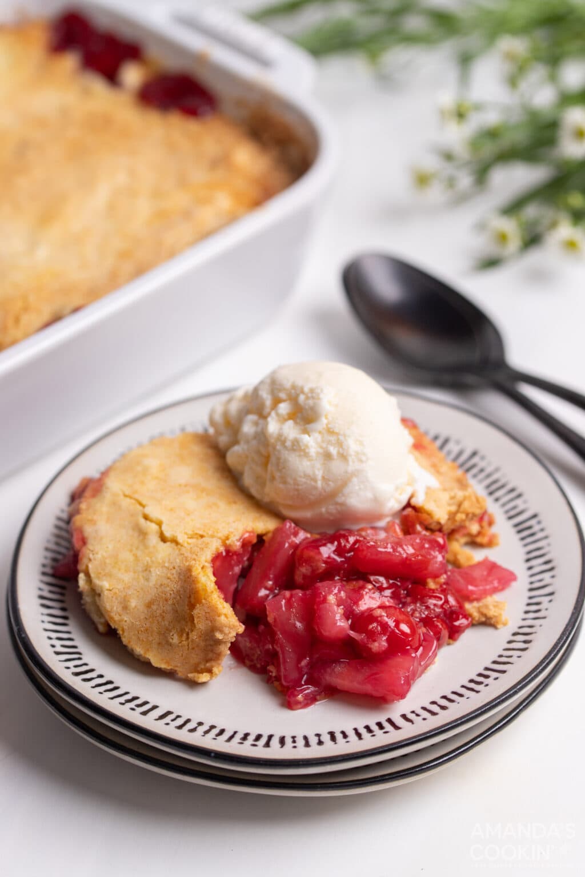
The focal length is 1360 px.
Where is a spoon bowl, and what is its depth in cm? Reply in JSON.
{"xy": [422, 320], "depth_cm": 51.6}
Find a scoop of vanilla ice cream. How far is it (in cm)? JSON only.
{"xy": [320, 446], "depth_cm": 38.7}
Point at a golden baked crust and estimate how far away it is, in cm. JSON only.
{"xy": [165, 551], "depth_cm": 37.9}
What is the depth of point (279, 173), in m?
0.555
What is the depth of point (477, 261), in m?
0.585
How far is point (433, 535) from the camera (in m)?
0.391
